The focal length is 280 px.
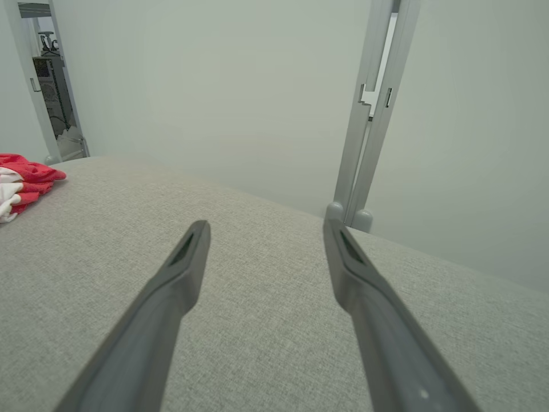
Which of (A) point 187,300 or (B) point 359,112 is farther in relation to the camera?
(B) point 359,112

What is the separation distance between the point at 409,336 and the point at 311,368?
0.141 metres

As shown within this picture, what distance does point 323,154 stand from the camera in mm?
646

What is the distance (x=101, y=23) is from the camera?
763 millimetres

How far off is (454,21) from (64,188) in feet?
2.118

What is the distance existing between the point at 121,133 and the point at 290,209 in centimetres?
81.1

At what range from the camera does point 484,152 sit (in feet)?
1.669

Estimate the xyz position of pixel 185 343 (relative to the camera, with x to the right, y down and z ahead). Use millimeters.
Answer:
(-61, 94, 189)

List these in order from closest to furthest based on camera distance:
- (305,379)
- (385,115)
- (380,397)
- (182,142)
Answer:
(380,397) < (305,379) < (385,115) < (182,142)

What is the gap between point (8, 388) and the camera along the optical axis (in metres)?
0.153

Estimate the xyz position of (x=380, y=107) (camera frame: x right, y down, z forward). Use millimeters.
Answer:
(203, -189, 557)

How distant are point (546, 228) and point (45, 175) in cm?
80.3

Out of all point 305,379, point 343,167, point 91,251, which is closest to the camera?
point 305,379

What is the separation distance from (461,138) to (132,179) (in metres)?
0.561

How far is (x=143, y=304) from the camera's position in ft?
0.231

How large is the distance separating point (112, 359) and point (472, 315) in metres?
0.279

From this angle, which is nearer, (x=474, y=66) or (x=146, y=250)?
(x=146, y=250)

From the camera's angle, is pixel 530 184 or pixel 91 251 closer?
pixel 91 251

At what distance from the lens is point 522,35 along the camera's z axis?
425mm

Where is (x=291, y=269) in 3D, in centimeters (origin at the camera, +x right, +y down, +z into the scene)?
(1.5, 5.9, 26.6)

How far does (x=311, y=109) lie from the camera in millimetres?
616

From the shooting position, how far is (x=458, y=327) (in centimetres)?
22.8

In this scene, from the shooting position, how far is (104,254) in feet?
0.849
